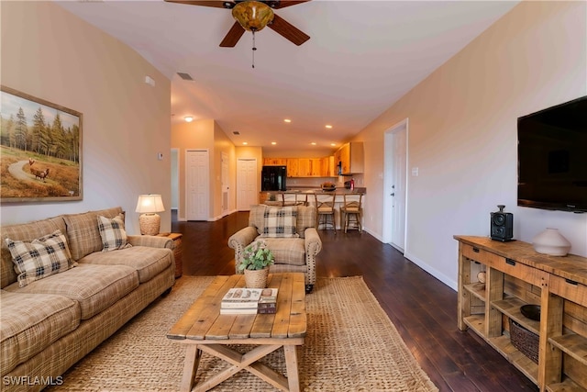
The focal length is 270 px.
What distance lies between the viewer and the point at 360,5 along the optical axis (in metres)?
2.21

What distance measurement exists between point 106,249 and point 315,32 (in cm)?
284

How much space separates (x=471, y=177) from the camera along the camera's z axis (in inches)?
101

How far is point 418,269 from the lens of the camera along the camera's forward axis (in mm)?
3461

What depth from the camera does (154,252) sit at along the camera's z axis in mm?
2455

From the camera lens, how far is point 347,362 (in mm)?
1675

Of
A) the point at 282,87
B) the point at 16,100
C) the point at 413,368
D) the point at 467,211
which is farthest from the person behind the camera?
the point at 282,87

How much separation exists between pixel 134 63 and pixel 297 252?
121 inches

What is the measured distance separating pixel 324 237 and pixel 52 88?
4.55 m

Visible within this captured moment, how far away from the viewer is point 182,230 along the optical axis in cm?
614

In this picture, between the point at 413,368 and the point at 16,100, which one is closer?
the point at 413,368

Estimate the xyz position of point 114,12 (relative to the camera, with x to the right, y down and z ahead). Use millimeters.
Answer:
(-1659, -1697, 2488)

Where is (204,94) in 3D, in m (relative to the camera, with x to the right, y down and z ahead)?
(-1.62, -1.86, 4.91)

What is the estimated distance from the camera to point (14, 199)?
203 cm

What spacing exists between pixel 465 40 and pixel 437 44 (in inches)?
9.2

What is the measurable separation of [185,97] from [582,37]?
535 centimetres

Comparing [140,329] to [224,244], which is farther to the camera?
[224,244]

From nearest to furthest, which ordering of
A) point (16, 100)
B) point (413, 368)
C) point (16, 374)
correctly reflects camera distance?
1. point (16, 374)
2. point (413, 368)
3. point (16, 100)

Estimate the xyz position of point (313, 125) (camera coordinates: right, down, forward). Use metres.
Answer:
(0.49, -1.76, 6.70)

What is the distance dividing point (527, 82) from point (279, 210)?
8.21ft

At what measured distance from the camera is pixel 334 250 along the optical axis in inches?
176

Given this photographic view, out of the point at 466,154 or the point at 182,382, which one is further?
the point at 466,154

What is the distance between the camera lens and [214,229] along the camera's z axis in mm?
6371
